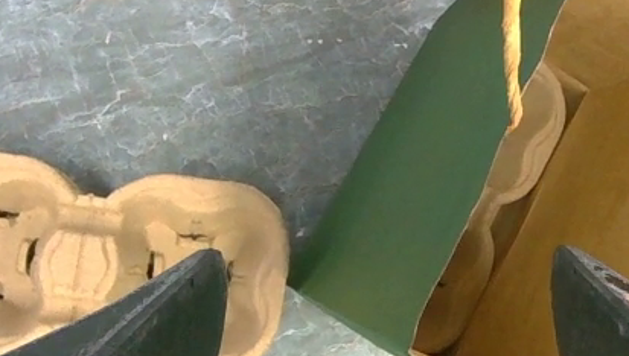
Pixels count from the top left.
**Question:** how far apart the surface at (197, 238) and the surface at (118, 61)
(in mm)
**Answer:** approximately 129 millimetres

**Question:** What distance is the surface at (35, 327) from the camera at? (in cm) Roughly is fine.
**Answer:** approximately 35 centimetres

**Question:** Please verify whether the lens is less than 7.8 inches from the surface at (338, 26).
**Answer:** no

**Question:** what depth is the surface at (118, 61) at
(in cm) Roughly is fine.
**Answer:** approximately 44 centimetres

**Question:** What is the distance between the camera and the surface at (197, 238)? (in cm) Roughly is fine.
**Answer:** approximately 40 centimetres

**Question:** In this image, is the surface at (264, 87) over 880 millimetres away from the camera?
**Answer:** no

